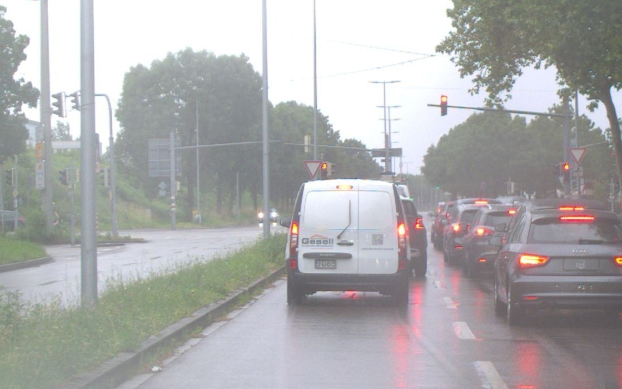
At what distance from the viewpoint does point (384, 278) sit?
2657 cm

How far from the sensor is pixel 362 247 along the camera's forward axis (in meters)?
26.5

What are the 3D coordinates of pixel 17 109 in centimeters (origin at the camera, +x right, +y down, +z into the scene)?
(-905, -260, 5862)

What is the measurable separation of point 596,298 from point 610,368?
0.84 m

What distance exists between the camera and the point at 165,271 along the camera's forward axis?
27.0 m

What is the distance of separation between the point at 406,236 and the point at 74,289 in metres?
9.88

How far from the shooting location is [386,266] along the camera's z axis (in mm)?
26548

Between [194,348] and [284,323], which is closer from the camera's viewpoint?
[194,348]

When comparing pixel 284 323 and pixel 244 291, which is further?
pixel 244 291

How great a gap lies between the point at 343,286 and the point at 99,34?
28.2 ft

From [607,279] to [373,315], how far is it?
15.5ft

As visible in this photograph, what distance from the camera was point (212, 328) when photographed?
20959mm

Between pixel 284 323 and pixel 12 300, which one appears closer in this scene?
pixel 12 300

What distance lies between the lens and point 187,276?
26914 mm

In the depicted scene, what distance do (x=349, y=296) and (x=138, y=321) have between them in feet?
29.0

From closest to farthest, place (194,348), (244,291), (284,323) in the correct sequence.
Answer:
(194,348) < (284,323) < (244,291)

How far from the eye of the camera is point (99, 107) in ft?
63.9

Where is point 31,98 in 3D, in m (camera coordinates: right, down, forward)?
(-8.55, -2.90, 58.22)

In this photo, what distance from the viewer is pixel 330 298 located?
2772 cm

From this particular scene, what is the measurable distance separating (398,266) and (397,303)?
576mm

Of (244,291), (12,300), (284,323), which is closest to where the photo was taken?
(12,300)

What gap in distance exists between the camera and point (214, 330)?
21.2 meters

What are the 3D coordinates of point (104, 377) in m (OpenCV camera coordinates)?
(-1.54, 1.35, 14.18)
